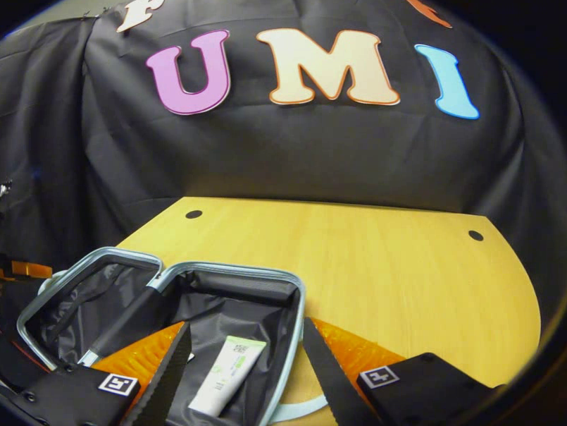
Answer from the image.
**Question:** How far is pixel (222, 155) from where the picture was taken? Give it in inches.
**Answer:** 26.3 in, roughly.

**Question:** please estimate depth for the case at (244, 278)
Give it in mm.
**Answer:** The case at (244, 278) sits about 331 mm away.

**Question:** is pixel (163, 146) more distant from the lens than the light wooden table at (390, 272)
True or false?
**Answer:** True.

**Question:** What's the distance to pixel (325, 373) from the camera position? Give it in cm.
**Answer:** Looks like 8.2 cm.

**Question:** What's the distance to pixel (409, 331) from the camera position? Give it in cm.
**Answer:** The camera is 28.5 cm from pixel (409, 331).

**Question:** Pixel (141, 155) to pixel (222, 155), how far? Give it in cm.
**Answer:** Approximately 31.9 cm.

